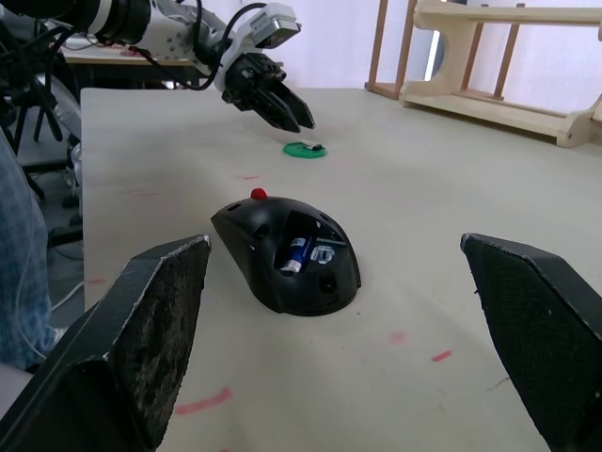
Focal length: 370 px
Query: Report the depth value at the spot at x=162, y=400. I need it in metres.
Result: It's 0.069 m away.
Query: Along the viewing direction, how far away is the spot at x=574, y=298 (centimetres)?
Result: Around 6.4 cm.
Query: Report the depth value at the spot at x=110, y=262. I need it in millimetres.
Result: Looks like 203 mm.
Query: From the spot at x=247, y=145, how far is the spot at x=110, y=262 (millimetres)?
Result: approx 237 mm
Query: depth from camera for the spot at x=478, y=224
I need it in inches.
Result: Its depth is about 10.7 in.
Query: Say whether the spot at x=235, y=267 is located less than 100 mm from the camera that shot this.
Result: No.
